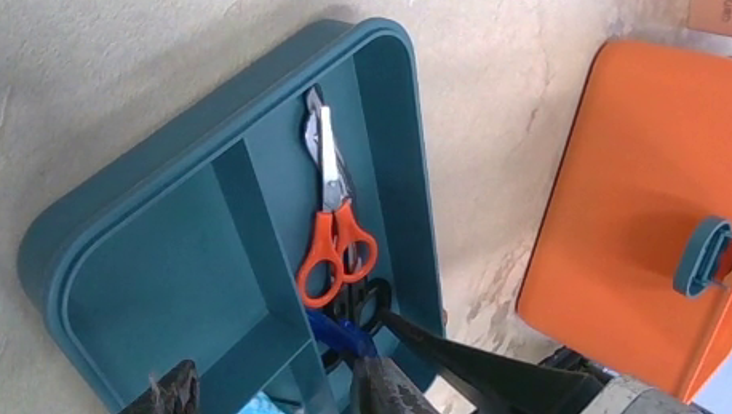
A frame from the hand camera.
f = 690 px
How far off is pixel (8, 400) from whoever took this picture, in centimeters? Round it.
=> 20 cm
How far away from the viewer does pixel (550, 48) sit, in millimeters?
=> 401 mm
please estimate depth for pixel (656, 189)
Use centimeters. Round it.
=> 43 cm
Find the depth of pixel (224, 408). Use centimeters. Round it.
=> 25 cm
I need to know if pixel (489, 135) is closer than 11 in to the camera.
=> no
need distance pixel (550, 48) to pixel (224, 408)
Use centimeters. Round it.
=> 27 cm
